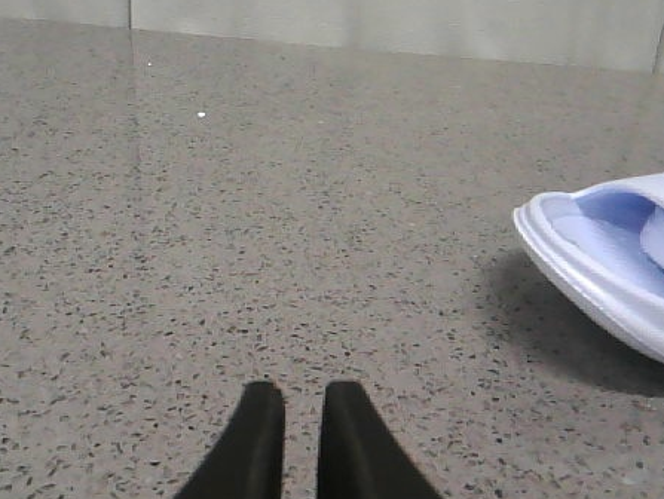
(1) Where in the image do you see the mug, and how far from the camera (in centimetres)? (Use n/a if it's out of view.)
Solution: n/a
(2) Measure the straight-line distance from the surface at 308,379 to the surface at 566,74. Reply in plain English.
Solution: Straight line: 45.1 cm.
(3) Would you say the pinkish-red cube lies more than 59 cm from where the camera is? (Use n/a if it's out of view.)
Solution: n/a
(4) At which pixel can you see the slipper, and how far away, in centimetres? (Use n/a if it's out of view.)
Solution: 663,272, 25.7 cm
(5) Say whether the surface at 415,147 sits closer to the lens than the surface at 129,333 does.
Solution: no
